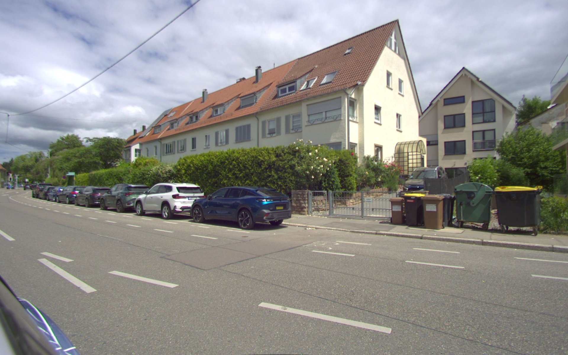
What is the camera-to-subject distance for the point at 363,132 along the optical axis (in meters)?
19.6

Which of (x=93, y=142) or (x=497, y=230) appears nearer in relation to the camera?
(x=497, y=230)

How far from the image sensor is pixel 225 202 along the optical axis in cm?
1095

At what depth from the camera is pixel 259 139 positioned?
26554 millimetres

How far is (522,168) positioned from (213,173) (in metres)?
23.4

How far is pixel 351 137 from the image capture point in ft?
63.3

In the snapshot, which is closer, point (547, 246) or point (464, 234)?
point (547, 246)

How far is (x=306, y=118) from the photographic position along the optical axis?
69.0 feet

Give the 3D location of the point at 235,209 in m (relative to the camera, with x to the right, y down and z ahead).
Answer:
(-1.58, 1.15, 10.55)

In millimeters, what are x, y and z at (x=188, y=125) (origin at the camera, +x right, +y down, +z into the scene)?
(-11302, -6064, 36388)

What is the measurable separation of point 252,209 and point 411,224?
17.5ft

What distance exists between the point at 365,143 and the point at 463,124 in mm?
21429

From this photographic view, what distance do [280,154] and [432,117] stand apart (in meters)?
25.1

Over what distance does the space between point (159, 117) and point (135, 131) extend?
2128 centimetres

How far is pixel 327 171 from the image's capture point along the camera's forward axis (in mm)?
14027

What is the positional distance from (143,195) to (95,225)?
12.4 ft

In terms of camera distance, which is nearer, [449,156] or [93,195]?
[93,195]

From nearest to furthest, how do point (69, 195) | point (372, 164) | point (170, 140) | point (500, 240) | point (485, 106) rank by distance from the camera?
point (500, 240) → point (372, 164) → point (69, 195) → point (485, 106) → point (170, 140)

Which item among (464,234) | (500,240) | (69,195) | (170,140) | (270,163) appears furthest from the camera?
(170,140)

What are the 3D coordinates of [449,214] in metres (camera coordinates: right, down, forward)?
(5.60, 1.21, 9.71)

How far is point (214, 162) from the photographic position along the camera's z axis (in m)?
17.0

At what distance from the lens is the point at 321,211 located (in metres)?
14.1

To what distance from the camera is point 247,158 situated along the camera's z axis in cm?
1548
